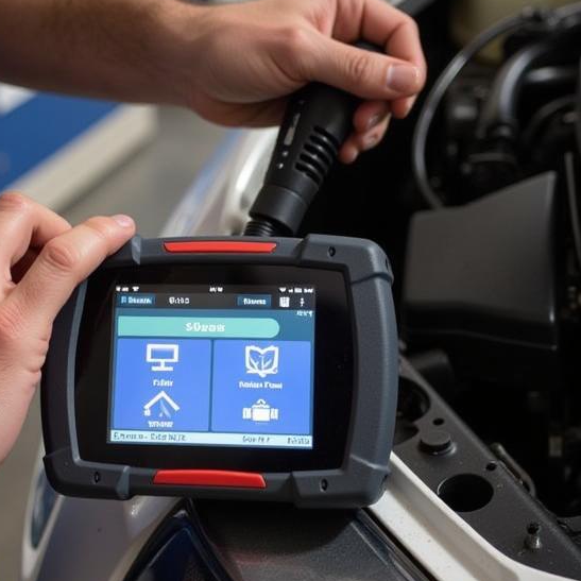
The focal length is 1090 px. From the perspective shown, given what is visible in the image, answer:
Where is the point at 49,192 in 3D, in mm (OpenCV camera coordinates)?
(-643, -261, 2858)

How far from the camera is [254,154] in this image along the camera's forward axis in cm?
94

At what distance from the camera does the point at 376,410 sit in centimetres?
59

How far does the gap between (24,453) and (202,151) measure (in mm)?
1489

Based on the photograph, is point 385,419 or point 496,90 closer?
point 385,419

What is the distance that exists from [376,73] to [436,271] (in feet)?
0.50

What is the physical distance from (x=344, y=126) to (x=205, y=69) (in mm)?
127

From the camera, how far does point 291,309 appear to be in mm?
620

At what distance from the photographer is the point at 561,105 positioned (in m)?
1.05

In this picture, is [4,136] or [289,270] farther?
[4,136]

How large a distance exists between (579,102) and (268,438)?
1.34ft

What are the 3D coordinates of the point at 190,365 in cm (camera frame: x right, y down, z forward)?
(-6, 4, 63)

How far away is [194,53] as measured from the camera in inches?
33.9

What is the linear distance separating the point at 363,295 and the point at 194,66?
1.10 feet

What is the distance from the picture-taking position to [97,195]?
3035 millimetres

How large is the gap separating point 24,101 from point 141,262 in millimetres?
2121

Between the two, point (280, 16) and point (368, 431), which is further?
point (280, 16)

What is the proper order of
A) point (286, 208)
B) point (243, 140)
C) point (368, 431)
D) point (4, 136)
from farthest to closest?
point (4, 136)
point (243, 140)
point (286, 208)
point (368, 431)

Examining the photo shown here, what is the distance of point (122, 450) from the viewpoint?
0.62m

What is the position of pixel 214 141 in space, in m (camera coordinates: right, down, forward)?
(-0.24, -0.47, 3.39)

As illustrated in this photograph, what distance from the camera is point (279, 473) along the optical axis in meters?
0.60

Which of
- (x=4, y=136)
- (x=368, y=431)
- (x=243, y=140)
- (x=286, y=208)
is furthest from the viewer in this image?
(x=4, y=136)

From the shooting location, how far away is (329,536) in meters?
0.61
